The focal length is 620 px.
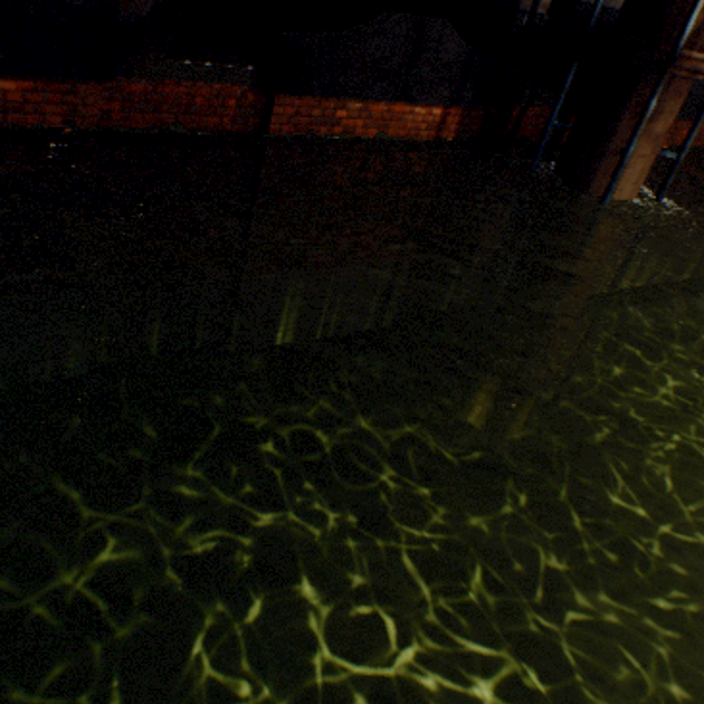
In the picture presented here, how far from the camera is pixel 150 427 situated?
24.4 ft

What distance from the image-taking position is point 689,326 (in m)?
13.8

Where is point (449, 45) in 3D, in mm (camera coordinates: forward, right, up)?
(6969, 1138, 3652)

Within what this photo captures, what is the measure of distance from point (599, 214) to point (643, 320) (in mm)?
6764

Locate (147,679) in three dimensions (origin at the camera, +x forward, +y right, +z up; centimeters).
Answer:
(592, -189, -291)

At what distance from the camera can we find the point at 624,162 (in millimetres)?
6831

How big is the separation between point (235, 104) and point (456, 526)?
18.9ft

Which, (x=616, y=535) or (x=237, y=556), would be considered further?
(x=616, y=535)

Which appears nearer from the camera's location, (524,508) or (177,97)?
(177,97)

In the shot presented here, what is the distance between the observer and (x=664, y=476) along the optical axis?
33.6 ft

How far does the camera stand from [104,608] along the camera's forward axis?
611 centimetres

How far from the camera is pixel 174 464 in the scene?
286 inches

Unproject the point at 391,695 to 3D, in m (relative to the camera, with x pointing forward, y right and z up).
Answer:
(6.58, 0.33, -3.24)

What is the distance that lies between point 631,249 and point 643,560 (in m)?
4.06

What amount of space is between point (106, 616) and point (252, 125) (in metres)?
5.21

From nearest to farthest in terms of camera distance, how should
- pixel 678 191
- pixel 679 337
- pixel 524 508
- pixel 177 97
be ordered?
pixel 177 97, pixel 524 508, pixel 678 191, pixel 679 337

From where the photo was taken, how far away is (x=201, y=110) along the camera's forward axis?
611 cm

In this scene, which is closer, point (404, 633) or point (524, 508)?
point (404, 633)

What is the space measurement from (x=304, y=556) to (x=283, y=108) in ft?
16.4

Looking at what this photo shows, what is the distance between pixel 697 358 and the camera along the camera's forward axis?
43.1 ft

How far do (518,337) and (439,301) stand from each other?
6.71 feet

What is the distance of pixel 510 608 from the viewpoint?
752 cm

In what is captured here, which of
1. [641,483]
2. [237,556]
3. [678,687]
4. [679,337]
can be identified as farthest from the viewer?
[679,337]
